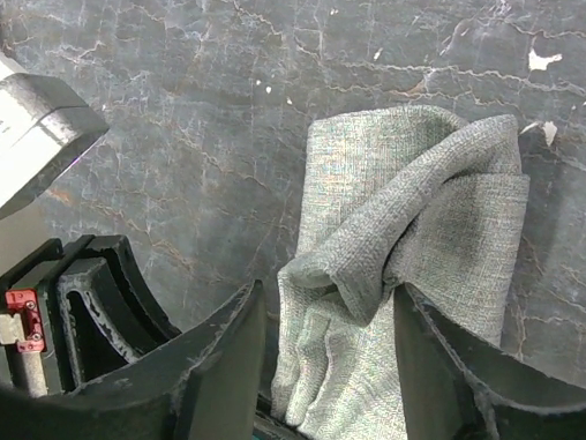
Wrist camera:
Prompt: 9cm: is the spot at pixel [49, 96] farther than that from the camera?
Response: yes

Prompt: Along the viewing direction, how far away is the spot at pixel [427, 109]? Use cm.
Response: The spot at pixel [427, 109] appears at a camera distance of 16.0cm.

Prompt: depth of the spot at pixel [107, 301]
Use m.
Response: The estimated depth of the spot at pixel [107, 301] from the camera is 0.167m.

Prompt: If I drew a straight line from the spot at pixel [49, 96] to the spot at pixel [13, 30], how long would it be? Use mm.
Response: The spot at pixel [13, 30] lies at a distance from the spot at pixel [49, 96] of about 264mm.

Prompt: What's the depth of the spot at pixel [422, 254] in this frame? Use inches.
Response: The spot at pixel [422, 254] appears at a camera distance of 6.4in.

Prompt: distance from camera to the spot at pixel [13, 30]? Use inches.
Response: The camera is separated from the spot at pixel [13, 30] by 14.3in.

